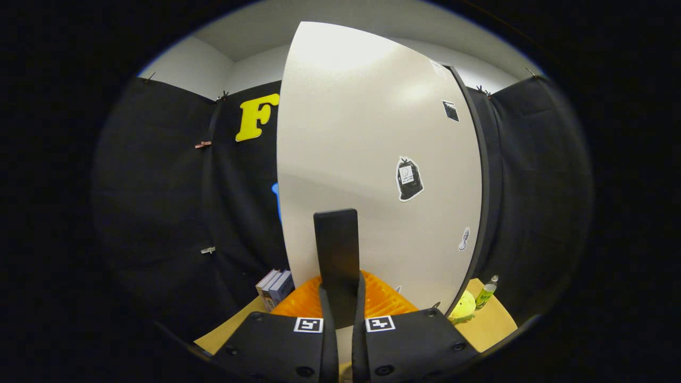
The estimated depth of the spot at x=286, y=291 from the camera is 0.15 m.
